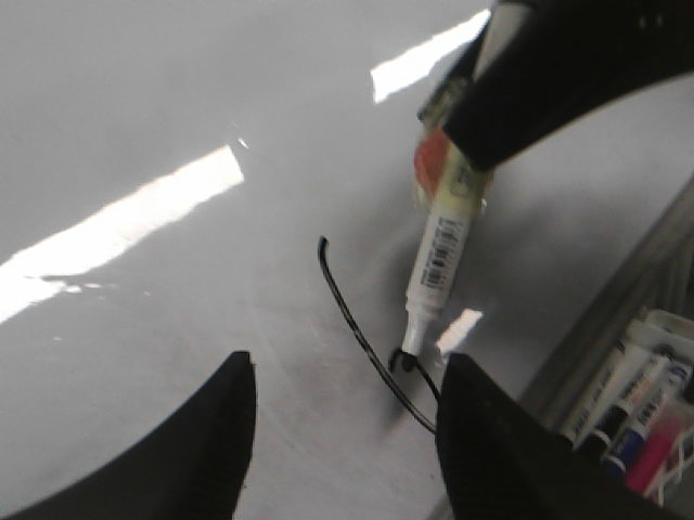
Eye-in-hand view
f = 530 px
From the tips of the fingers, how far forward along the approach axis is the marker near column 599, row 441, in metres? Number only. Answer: 0.218
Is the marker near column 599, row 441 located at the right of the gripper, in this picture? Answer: Yes
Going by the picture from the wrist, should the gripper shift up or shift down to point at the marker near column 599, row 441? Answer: down
